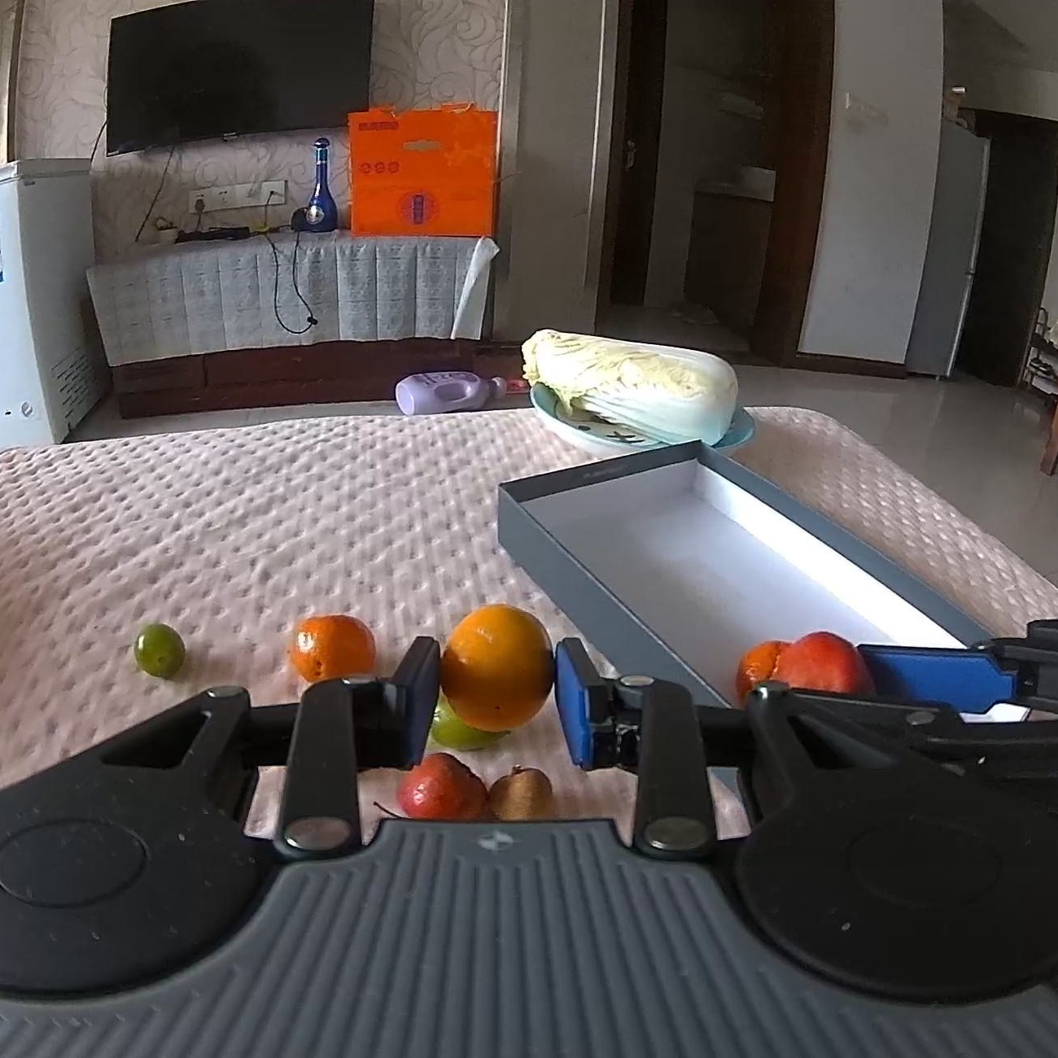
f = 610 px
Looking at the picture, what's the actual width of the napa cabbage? 0.075m
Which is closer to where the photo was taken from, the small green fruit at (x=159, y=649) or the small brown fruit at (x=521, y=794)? the small brown fruit
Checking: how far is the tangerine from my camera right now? 0.260m
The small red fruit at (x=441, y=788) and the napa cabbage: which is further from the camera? the napa cabbage
